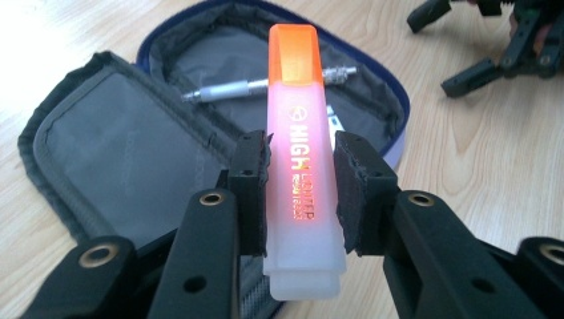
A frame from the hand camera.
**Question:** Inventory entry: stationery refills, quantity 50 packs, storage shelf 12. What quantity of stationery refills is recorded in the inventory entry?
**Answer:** The recorded quantity is 50 packs.

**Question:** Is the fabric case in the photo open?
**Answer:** Yes, the fabric case is open.

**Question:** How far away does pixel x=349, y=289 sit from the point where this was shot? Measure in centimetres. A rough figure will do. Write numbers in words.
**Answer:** Eighteen centimetres.

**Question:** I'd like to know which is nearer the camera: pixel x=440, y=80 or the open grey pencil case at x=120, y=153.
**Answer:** The open grey pencil case at x=120, y=153.

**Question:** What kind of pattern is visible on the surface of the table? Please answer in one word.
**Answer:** Woodgrain

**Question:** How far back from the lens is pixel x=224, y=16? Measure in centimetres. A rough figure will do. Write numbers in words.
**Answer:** Twenty-seven centimetres.

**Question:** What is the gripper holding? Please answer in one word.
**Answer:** Highlighter

